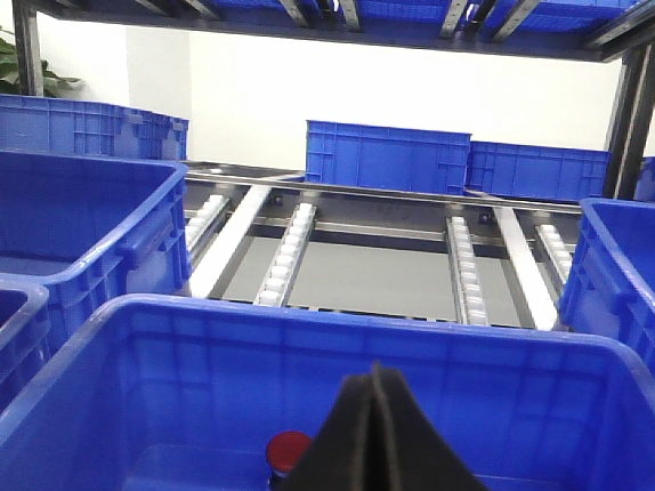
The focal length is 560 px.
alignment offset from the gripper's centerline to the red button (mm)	64 to the left; 224 down
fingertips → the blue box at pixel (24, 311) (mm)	420
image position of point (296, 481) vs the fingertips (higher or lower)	lower
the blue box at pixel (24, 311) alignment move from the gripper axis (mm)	268 to the left; 120 down
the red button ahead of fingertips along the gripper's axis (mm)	271
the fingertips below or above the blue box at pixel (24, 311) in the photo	below
